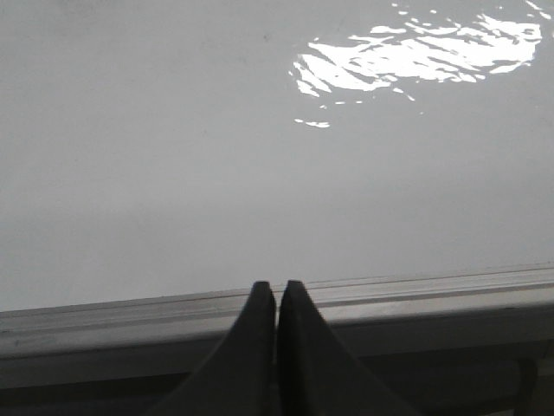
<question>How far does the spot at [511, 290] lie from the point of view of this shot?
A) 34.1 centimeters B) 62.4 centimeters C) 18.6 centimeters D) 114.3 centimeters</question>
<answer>C</answer>
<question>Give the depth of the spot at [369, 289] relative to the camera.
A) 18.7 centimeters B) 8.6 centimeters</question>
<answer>A</answer>
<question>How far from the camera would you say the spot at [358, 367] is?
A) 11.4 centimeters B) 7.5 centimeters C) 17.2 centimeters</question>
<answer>B</answer>
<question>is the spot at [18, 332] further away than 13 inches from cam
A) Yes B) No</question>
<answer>B</answer>
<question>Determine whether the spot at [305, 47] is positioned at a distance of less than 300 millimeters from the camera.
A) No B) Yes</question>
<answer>B</answer>
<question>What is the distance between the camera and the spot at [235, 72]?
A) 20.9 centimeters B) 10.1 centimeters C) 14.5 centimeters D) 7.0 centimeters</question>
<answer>A</answer>
